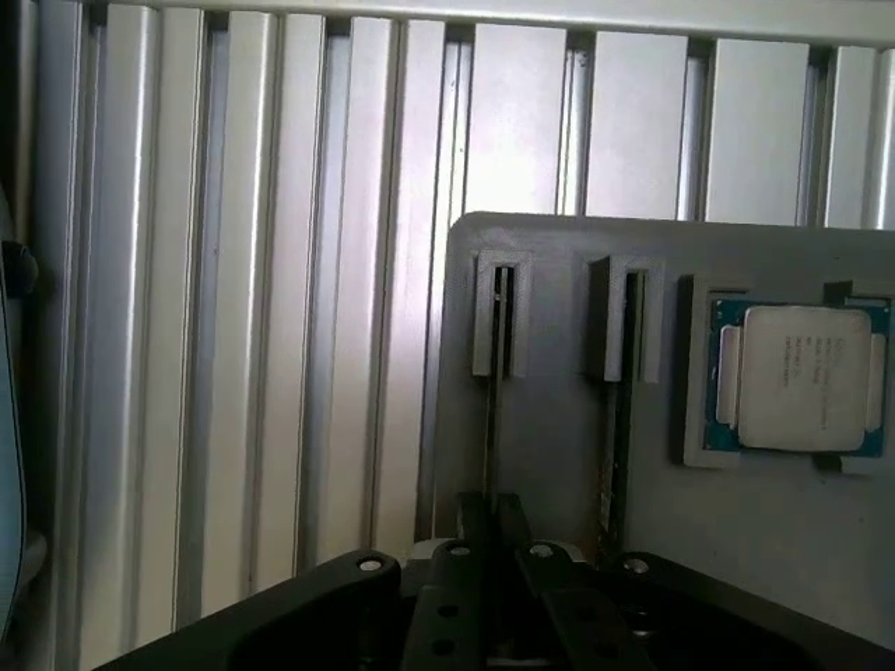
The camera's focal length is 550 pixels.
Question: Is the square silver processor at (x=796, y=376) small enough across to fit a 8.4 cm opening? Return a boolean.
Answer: true

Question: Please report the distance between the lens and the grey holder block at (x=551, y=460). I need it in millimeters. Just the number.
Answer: 174

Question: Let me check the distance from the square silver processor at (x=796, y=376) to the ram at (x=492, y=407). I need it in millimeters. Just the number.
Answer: 89

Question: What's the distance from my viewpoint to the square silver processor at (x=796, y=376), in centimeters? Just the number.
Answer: 16.0

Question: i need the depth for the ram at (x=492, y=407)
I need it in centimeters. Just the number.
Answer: 17.1

